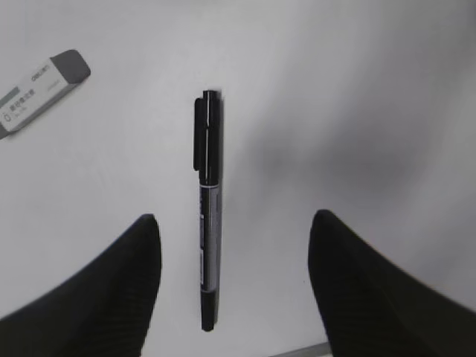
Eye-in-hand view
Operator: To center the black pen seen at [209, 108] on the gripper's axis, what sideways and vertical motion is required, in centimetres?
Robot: 1.2 centimetres to the left and 2.2 centimetres up
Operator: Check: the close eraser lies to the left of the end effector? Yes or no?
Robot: yes
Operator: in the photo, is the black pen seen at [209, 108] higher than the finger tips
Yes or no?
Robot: yes
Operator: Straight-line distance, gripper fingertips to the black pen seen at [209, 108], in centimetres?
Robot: 8.6 centimetres
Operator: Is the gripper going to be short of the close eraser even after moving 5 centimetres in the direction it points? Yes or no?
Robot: yes
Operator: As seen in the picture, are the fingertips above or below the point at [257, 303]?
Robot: above
